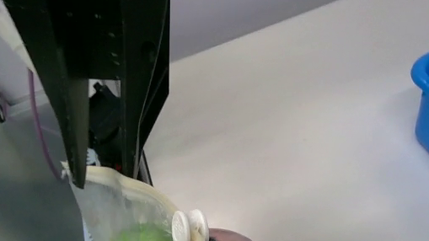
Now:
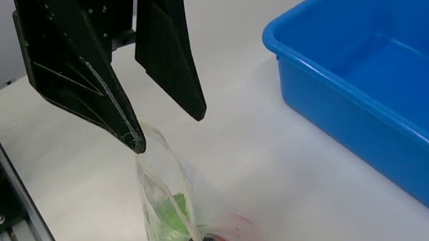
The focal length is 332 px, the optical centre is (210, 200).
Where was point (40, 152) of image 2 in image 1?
[167, 135]
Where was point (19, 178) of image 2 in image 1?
[146, 153]
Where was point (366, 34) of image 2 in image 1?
out of view
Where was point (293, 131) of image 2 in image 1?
[417, 171]
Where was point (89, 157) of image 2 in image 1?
[208, 149]
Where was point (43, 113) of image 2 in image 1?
[177, 100]
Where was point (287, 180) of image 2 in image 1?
[397, 220]
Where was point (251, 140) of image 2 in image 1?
[368, 169]
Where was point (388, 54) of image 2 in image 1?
out of view
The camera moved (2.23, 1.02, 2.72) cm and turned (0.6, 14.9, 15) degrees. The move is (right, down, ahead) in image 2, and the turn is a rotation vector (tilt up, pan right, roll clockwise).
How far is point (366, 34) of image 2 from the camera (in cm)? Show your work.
Same point in image 1: out of view, so can't triangulate
Estimated depth ≈ 58.2 cm
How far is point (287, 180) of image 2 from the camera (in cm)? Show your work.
Same point in image 1: (397, 220)
Lens distortion: small
Corrected for the turn = (397, 220) rotated by (-0.6, -14.9, -15) degrees = (296, 188)
Shift in x = 296 − 287 = 9 px, too small to triangulate
Estimated depth ≈ 48.4 cm
